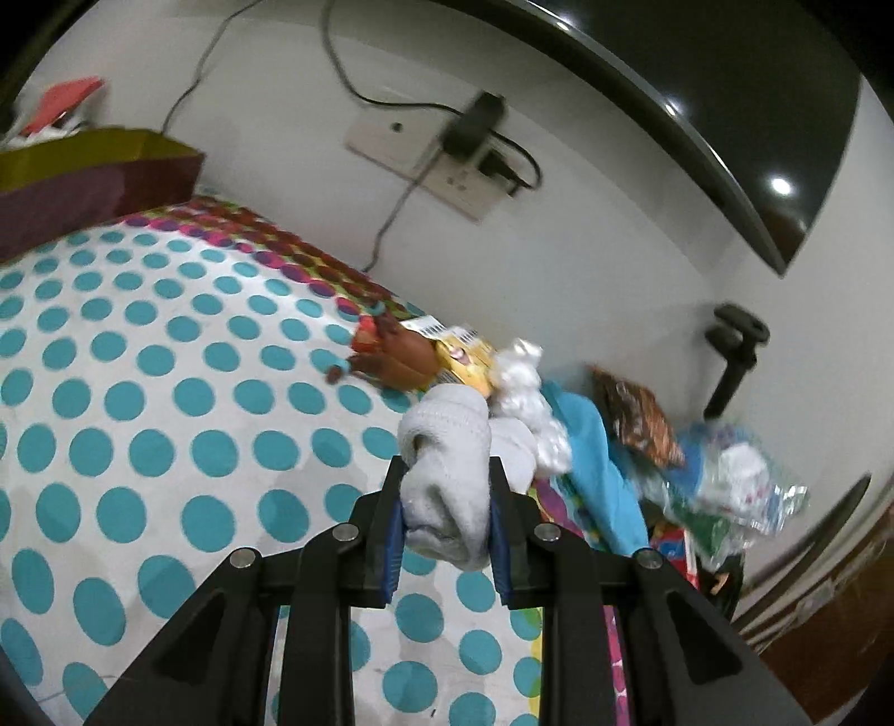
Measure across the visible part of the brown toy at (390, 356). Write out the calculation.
Actual size ≈ 3.9 cm
Opposite edges: (375, 377), (410, 330)
Apparent size = √((410 - 375)² + (377 - 330)²) = 59 px
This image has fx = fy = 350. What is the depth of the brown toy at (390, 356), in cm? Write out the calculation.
Depth = focal length × actual size / apparent size = 350 × 3.9 / 59 = 23.1 cm
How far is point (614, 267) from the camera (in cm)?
33.7
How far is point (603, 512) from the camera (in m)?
0.233
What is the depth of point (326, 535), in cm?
7.6
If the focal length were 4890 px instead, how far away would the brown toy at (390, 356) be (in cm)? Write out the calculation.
Depth = focal length × actual size / apparent size = 4890 × 3.9 / 59 = 323.2 cm
